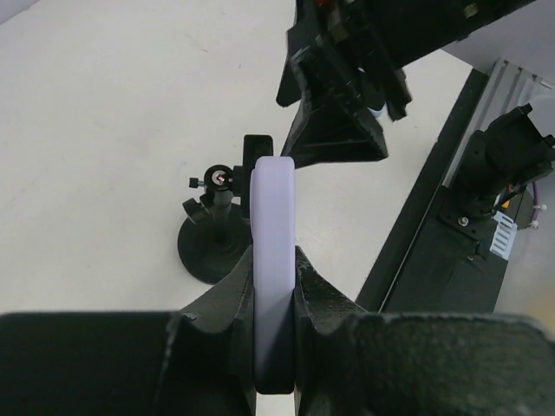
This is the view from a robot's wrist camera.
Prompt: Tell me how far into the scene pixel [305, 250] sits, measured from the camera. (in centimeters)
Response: Its depth is about 45.8 centimeters.

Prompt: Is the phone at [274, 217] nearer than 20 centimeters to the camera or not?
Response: Yes.

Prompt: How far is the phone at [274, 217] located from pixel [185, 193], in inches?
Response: About 15.2 inches apart.

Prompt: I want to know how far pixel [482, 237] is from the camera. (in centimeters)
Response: Roughly 49.6 centimeters.

